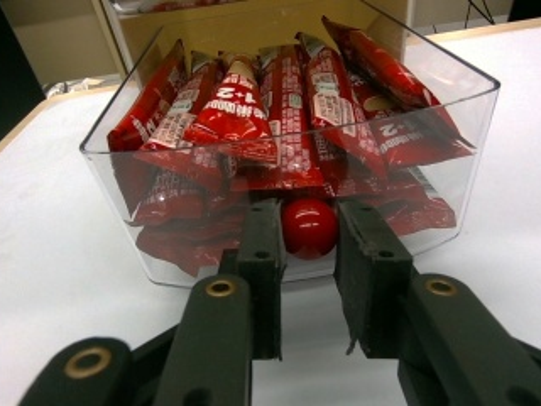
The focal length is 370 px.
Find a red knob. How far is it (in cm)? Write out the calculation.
Pixel: (308, 227)
Edge pixels: (309, 198), (309, 259)
Apparent size = 259 - 198 = 61 px
Real size: about 1.6 cm
Distance = focal length * real size / apparent size = 370 * 1.6 / 61 = 9.7 cm
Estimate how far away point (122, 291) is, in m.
0.170
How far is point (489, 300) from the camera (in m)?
0.145
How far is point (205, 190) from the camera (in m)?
0.099
